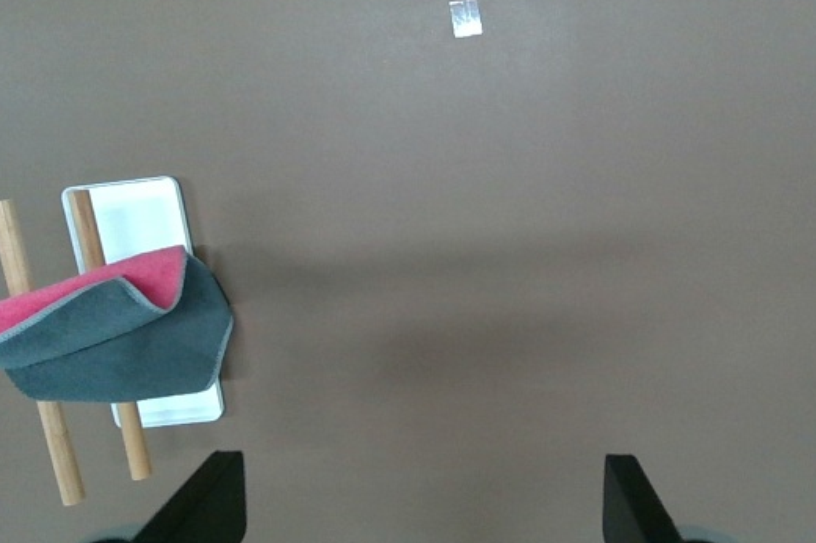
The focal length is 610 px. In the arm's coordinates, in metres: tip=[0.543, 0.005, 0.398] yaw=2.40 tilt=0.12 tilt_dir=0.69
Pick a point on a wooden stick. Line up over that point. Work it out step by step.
Wooden stick: at (2, 211)
Spot straight below the gripper: (462, 210)
Offset right in the picture ~ -0.320 m
Offset up in the picture ~ 0.028 m
Picture right, in the arm's axes = (cos(yaw), sin(yaw)) = (cos(2.40), sin(2.40)) = (-0.737, 0.675)
Picture up, in the arm's axes = (-sin(yaw), cos(yaw)) = (-0.675, -0.737)
Move = offset right * picture right + offset up * picture up = -0.320 * (-0.737, 0.675) + 0.028 * (-0.675, -0.737) = (0.217, -0.237) m
Goal = tip + move = (0.543, 0.005) + (0.217, -0.237) = (0.760, -0.232) m
Length of the move = sqrt(0.217**2 + (-0.237)**2) = 0.321 m
Already lined up (within 0.02 m)? 0.321 >= 0.02, so no
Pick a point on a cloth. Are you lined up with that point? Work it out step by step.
Cloth: at (135, 328)
Spot straight below the gripper: (462, 210)
Offset right in the picture ~ -0.259 m
Offset up in the picture ~ -0.074 m
Picture right, in the arm's axes = (cos(yaw), sin(yaw)) = (cos(2.40), sin(2.40)) = (-0.737, 0.675)
Picture up, in the arm's axes = (-sin(yaw), cos(yaw)) = (-0.675, -0.737)
Move = offset right * picture right + offset up * picture up = -0.259 * (-0.737, 0.675) + (-0.074) * (-0.675, -0.737) = (0.241, -0.120) m
Goal = tip + move = (0.543, 0.005) + (0.241, -0.120) = (0.784, -0.115) m
Length of the move = sqrt(0.241**2 + (-0.120)**2) = 0.269 m
Lined up (within 0.02 m)? 0.269 >= 0.02, so no
